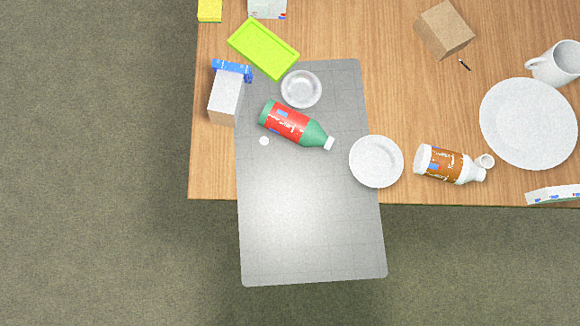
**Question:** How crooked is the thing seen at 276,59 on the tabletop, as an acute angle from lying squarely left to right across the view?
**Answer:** 40 degrees.

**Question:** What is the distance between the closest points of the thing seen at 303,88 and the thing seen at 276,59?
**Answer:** 0.010 meters.

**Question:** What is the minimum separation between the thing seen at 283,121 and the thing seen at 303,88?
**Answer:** 0.013 meters.

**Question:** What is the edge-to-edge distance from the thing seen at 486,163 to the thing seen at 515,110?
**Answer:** 0.015 meters.

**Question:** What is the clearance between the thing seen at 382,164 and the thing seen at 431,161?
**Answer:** 0.029 meters.

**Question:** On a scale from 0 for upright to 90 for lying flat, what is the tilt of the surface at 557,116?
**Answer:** 68 degrees.

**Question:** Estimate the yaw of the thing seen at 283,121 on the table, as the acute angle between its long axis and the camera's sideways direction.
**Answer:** 27 degrees.

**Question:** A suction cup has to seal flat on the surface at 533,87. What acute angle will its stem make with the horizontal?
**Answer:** 65 degrees.

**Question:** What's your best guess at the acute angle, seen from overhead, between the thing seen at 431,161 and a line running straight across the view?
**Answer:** 15 degrees.

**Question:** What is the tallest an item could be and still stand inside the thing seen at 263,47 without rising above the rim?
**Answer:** 0.010 meters.

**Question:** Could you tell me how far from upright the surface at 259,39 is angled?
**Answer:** 90 degrees.

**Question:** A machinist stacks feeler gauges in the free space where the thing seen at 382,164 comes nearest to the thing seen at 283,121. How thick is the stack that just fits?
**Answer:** 0.041 meters.

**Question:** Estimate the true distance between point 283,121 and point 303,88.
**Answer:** 0.126 meters.

